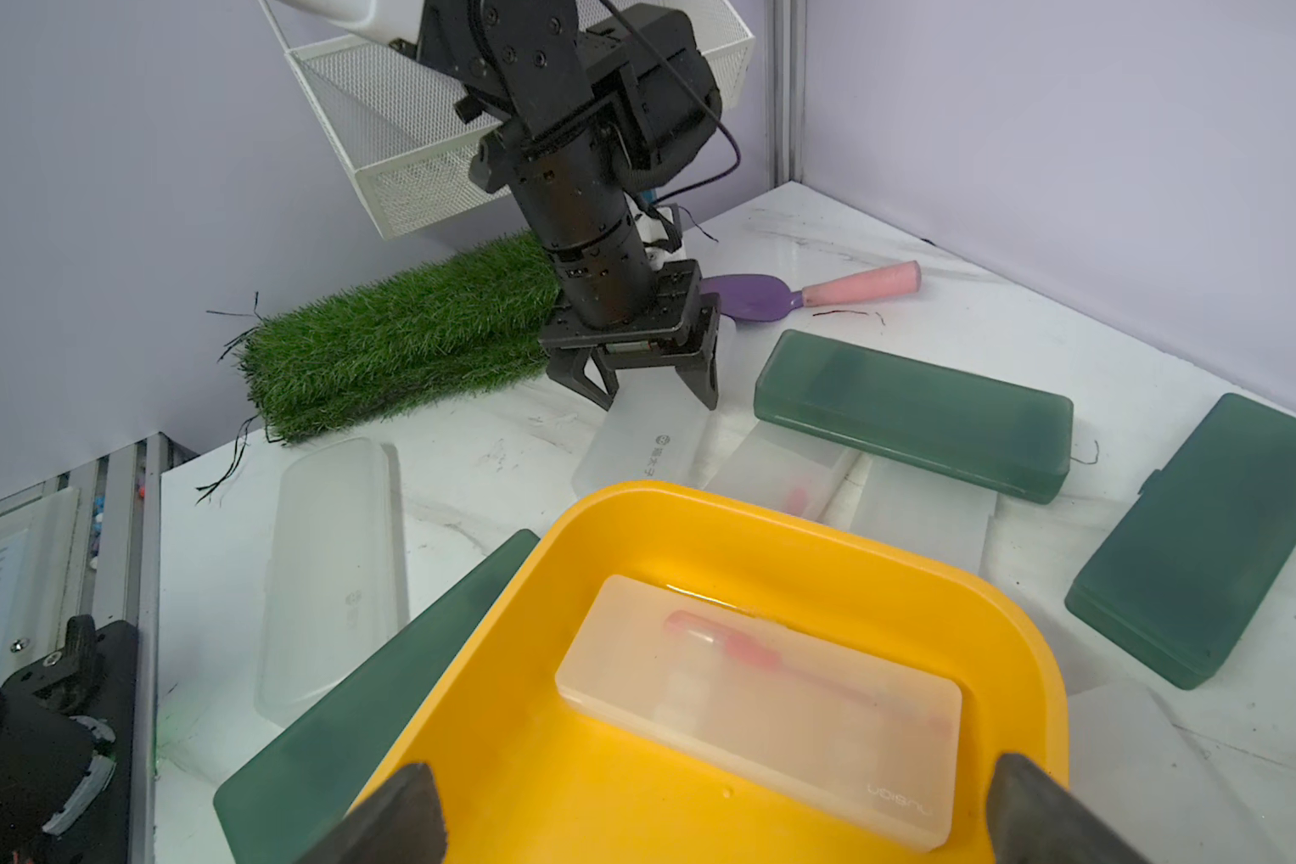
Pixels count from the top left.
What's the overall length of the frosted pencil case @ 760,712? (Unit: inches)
Roughly 8 inches.
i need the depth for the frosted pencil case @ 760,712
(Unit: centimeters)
The frosted pencil case @ 760,712 sits about 28 centimeters away.
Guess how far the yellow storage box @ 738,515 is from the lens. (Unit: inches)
12 inches or so.
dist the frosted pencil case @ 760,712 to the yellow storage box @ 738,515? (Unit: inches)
About 4 inches apart.
